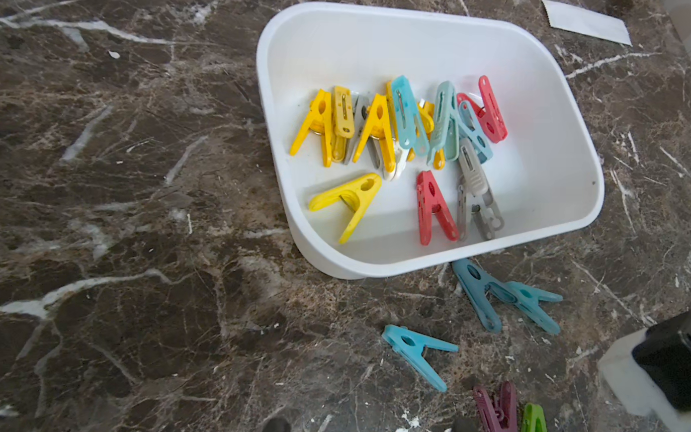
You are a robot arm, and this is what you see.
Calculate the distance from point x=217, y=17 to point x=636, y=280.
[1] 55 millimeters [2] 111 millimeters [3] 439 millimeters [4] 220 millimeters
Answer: [3] 439 millimeters
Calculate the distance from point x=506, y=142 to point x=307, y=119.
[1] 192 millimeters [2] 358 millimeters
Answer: [1] 192 millimeters
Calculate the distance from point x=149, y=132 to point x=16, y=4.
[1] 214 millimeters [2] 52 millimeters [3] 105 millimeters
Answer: [3] 105 millimeters
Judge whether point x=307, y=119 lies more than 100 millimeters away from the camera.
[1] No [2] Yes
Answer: [2] Yes
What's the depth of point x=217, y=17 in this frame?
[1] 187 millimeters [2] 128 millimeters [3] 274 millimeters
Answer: [3] 274 millimeters
